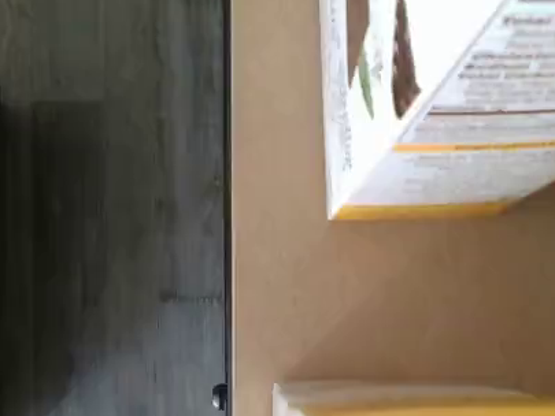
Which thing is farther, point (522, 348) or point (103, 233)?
point (103, 233)

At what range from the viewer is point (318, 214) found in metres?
0.26

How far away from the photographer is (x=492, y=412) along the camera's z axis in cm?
12.1

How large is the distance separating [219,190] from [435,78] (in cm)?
87.5

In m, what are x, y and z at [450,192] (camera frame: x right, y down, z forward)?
(0.045, -0.004, 0.217)

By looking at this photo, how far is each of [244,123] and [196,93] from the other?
767 mm

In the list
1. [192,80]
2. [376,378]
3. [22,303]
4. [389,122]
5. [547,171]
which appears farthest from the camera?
[192,80]

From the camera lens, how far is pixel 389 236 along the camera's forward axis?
25.9cm

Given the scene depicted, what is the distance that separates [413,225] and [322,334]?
0.147ft

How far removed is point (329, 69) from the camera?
23.5 cm

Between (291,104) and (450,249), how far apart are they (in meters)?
0.07

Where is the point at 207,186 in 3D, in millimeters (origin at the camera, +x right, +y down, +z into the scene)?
(-84, -25, 995)

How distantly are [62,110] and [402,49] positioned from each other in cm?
91.1

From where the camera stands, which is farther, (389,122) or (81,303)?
(81,303)

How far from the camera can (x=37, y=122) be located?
3.270 feet

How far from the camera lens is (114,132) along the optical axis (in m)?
1.00

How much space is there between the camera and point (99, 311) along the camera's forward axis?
0.96 metres

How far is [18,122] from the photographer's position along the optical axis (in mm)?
995

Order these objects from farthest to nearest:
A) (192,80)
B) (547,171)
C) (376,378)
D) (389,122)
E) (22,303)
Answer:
(192,80) → (22,303) → (376,378) → (547,171) → (389,122)

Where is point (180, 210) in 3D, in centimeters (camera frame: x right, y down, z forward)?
(-11.6, 0.3, 98.8)

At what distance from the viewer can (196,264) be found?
0.98 metres

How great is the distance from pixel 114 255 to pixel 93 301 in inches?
2.34
